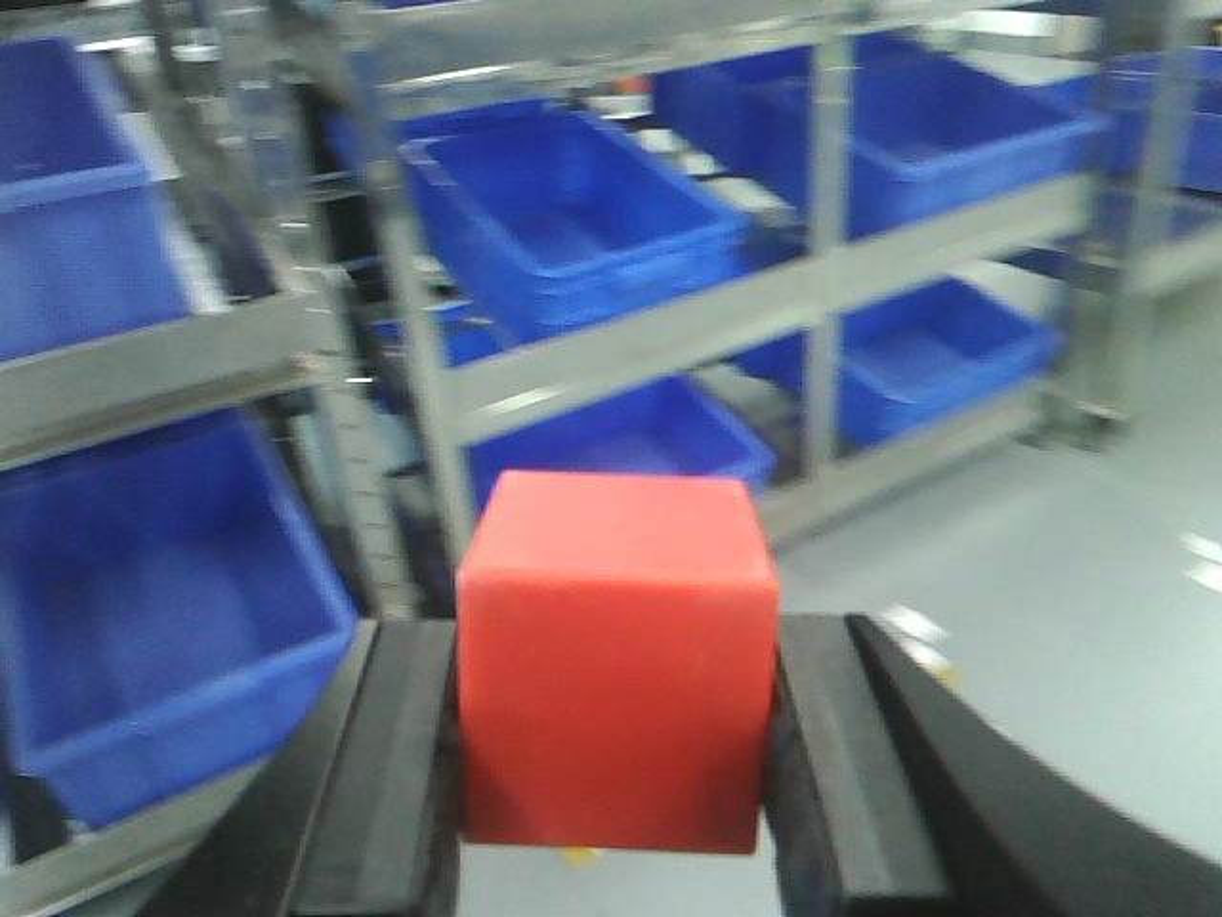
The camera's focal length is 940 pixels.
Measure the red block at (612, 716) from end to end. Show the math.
Actual size ~ 4.4 cm
Endpoints: (607, 847), (623, 475)
Apparent size = sqrt((623 - 607)**2 + (847 - 475)**2) = 372 px
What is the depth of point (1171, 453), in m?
1.97
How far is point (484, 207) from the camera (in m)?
1.62
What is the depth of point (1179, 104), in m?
1.59
